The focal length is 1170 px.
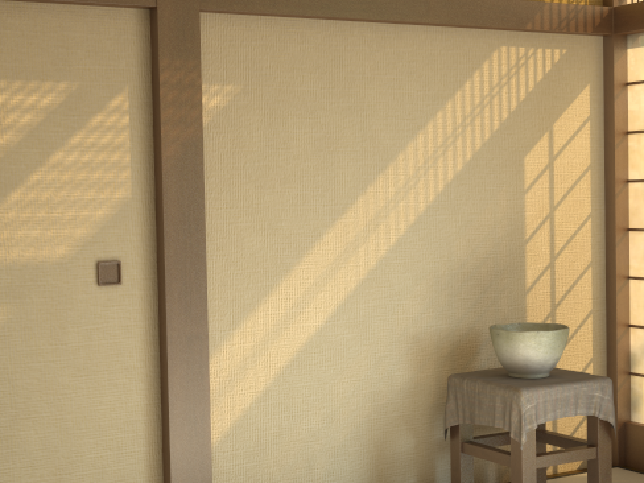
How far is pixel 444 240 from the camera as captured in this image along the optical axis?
5595mm

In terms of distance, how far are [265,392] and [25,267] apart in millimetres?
1210

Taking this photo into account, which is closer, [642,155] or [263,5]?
[263,5]

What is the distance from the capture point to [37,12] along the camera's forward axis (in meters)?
4.58

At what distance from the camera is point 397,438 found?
549 cm

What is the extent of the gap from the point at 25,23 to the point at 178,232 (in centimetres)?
103

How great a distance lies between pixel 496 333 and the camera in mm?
5258

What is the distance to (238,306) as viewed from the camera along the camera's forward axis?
16.6 ft

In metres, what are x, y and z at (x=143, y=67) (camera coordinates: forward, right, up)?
(4.81, -0.74, 0.71)

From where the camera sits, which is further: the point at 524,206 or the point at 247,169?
the point at 524,206

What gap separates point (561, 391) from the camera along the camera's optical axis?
5.11 metres

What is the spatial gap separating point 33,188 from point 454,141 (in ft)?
6.76

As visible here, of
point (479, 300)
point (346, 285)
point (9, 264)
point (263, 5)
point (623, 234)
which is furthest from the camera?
point (623, 234)

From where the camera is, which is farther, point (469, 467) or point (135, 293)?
point (469, 467)

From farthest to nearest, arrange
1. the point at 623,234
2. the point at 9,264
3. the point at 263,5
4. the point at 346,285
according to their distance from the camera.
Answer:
the point at 623,234 > the point at 346,285 > the point at 263,5 > the point at 9,264

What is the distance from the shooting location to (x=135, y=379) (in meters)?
4.82

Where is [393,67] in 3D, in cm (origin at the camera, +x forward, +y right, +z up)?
(542, 33, 80)

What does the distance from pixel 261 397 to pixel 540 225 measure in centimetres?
174

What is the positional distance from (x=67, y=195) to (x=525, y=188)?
2.35 metres

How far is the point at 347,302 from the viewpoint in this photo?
17.5 ft

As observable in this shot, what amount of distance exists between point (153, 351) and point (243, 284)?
49 centimetres

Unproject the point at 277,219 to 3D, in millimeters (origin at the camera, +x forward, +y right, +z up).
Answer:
(5136, -195, 95)

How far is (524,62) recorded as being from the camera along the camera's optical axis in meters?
5.81
